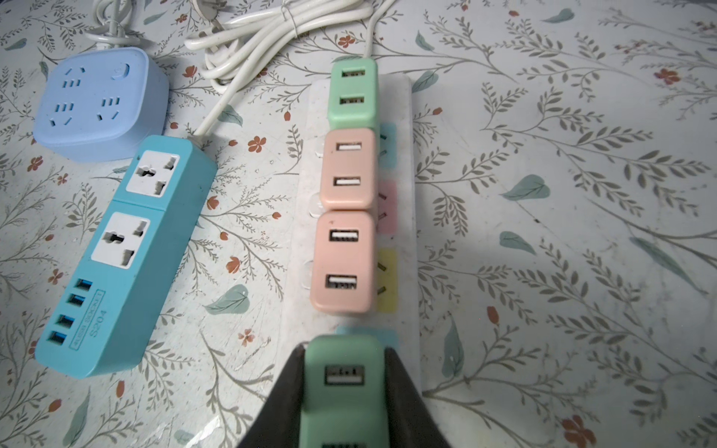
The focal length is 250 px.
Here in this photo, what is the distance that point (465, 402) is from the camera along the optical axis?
144 millimetres

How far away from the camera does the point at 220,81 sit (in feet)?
0.83

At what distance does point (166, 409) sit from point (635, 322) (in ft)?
0.96

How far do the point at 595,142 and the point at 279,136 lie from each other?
245mm

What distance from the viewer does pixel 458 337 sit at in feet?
0.51

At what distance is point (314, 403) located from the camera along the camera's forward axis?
76mm

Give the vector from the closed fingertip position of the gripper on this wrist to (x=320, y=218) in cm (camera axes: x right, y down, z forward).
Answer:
(-1.0, -5.0, 1.7)

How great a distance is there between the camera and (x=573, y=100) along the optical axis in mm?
196

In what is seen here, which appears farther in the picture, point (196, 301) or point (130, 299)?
point (196, 301)

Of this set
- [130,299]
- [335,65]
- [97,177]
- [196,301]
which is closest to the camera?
[335,65]

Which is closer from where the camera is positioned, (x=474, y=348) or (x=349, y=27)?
(x=474, y=348)

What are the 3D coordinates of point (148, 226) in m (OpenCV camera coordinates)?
(-0.137, 0.005, 0.176)

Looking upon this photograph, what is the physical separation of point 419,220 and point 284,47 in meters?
0.22

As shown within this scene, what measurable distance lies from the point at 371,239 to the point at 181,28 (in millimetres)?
350

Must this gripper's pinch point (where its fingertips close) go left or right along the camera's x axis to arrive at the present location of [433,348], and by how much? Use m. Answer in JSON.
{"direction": "right", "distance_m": 0.055}

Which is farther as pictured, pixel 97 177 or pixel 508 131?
pixel 97 177

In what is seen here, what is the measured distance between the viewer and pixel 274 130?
0.744ft

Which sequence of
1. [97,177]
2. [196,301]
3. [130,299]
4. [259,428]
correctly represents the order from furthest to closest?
[97,177], [196,301], [130,299], [259,428]

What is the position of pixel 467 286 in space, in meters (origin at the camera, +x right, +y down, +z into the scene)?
(0.080, 0.042, 0.164)

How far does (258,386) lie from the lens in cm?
16.2

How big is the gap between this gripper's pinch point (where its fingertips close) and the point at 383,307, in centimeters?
4.9

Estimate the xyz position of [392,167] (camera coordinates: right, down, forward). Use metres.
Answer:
(0.031, -0.031, 0.165)

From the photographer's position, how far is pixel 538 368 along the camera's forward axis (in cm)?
14.5

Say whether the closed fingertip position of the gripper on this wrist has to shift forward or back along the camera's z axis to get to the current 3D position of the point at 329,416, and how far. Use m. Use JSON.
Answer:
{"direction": "back", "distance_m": 0.019}

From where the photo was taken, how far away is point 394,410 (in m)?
0.07

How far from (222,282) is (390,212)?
0.433ft

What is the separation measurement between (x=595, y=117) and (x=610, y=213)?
0.07 m
